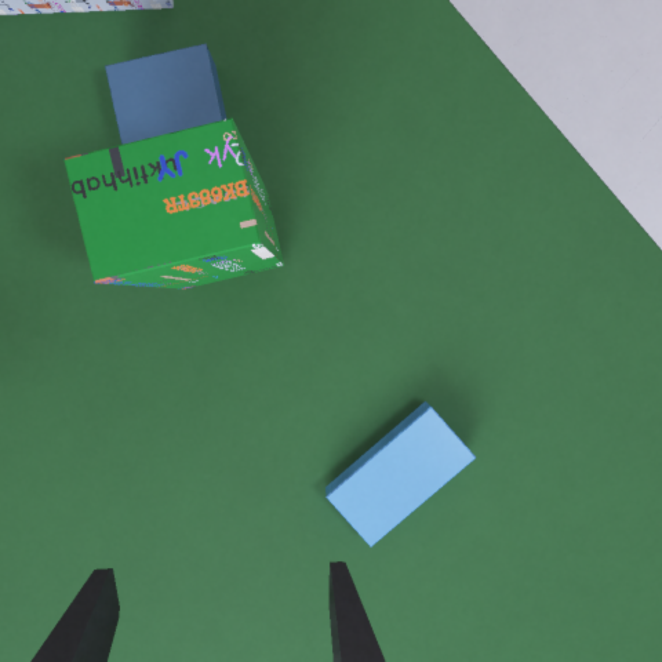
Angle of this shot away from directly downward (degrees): 4
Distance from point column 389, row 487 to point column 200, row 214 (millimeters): 230
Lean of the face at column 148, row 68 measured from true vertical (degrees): 90
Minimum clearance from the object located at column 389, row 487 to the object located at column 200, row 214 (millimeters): 132
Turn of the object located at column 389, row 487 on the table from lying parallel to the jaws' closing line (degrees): 41
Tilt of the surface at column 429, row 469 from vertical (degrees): 90
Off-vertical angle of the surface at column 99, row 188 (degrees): 90
